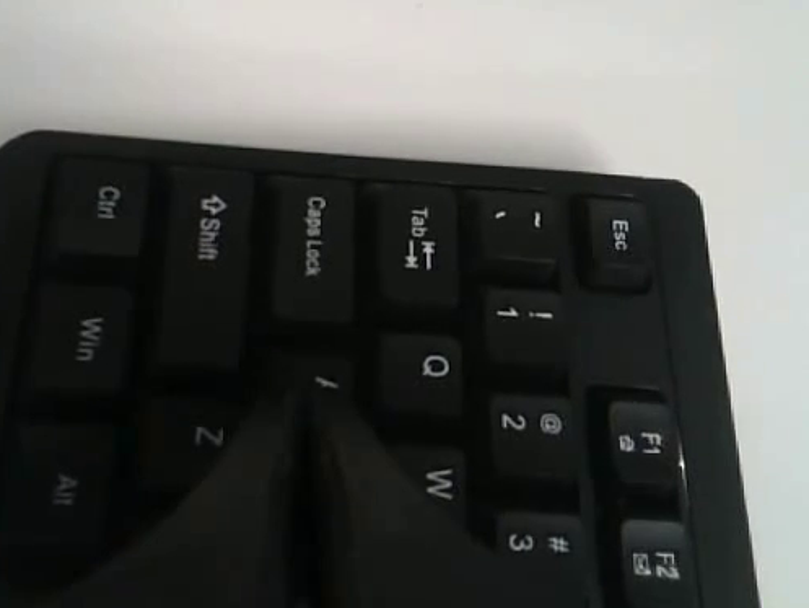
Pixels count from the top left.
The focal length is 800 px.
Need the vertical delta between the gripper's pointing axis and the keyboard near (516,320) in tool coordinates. 14 mm up
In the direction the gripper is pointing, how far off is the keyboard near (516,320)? 29 mm
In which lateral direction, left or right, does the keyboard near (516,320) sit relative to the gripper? right
